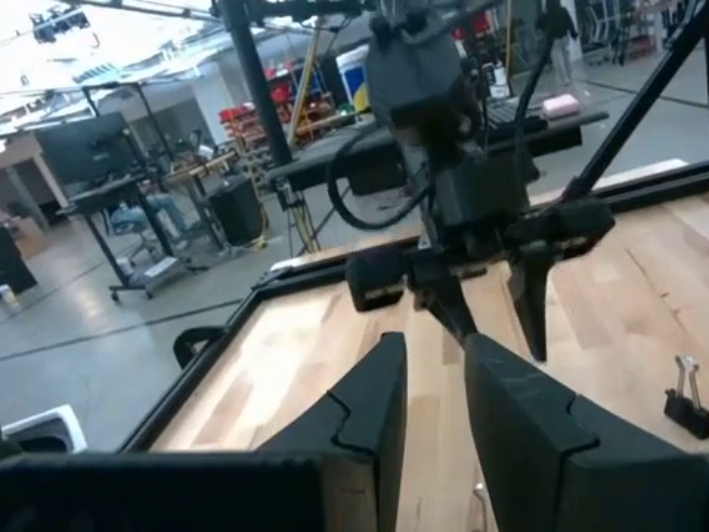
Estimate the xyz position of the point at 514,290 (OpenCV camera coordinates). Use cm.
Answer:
(11.3, 1.7, 32.9)

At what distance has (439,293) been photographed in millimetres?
310

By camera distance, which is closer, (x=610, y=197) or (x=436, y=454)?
(x=436, y=454)

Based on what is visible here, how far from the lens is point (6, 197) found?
4722mm

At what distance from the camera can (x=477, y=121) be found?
0.318 m

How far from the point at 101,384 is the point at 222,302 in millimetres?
812

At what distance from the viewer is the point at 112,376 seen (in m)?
2.710

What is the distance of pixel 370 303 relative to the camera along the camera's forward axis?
1.101 ft

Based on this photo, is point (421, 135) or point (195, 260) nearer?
point (421, 135)

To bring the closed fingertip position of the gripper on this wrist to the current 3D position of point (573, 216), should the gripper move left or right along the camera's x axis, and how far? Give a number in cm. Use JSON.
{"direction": "right", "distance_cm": 12.9}

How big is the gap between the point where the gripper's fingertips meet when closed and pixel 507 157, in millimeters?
201

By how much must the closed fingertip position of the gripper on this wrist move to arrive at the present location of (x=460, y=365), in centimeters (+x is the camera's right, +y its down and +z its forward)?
(8.5, 7.7, 35.3)

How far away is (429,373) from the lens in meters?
0.468

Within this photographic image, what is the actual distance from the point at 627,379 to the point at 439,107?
0.262 meters

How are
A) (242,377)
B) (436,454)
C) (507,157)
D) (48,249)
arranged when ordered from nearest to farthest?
(507,157), (436,454), (242,377), (48,249)

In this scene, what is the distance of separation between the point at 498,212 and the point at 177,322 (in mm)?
3073

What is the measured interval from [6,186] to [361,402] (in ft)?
18.728

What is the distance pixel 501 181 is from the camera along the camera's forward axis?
0.278 m

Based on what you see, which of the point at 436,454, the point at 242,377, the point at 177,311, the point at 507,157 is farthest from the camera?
the point at 177,311

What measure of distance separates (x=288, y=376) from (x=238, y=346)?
0.496 ft

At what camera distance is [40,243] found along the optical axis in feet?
16.033

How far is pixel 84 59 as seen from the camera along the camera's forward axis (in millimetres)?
4224

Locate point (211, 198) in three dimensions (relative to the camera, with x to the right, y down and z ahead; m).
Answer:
(-1.094, -0.520, 3.809)

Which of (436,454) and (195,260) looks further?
(195,260)

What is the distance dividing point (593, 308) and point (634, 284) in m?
0.056

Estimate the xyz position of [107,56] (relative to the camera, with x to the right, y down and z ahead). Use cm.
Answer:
(-208.7, -177.3, 422.2)

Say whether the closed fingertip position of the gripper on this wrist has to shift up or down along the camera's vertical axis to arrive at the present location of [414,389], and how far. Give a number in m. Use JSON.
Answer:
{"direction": "down", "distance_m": 0.097}
